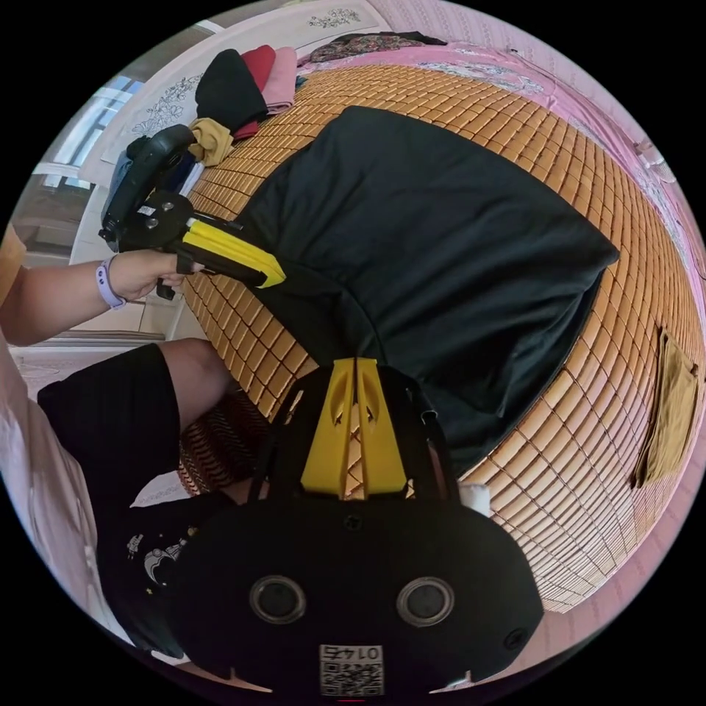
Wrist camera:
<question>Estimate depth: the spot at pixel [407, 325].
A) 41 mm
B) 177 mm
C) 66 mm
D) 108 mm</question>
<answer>B)</answer>
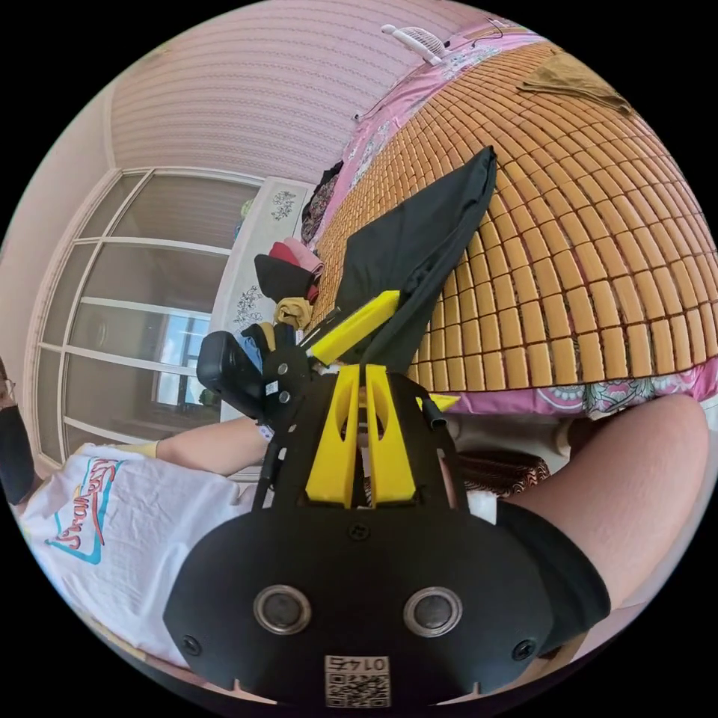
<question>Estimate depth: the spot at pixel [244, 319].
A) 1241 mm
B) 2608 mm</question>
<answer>A)</answer>
